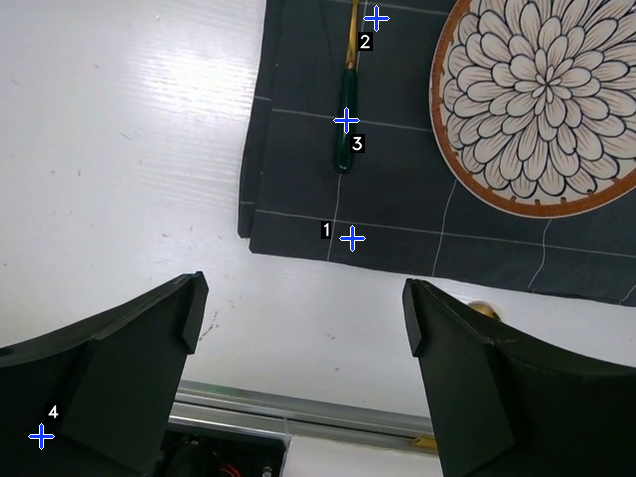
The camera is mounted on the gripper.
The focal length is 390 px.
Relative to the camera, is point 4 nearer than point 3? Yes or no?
Yes.
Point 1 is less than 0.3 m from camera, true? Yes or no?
No.
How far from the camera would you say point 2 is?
I'd say 0.301 m.
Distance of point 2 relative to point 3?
0.080 m or so.
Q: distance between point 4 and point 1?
My estimate is 0.300 m.
